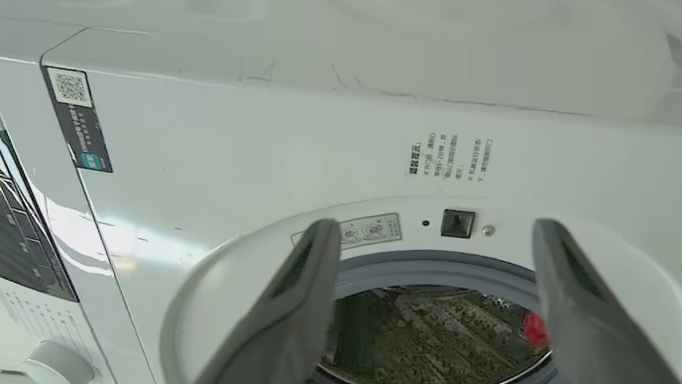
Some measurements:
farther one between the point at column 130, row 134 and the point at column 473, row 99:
point at column 130, row 134
